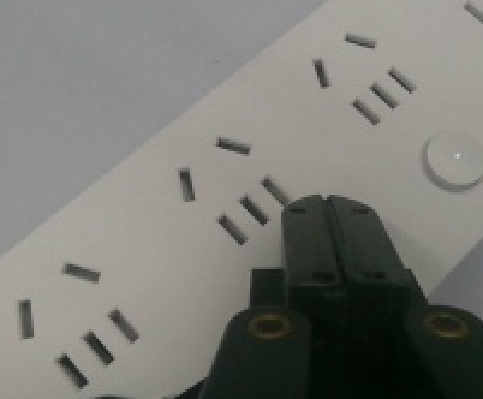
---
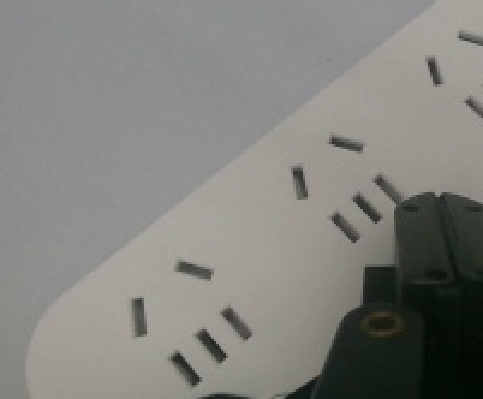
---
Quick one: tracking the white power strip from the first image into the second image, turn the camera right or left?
right
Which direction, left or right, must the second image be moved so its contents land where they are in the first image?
left
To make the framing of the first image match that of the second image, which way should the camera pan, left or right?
left
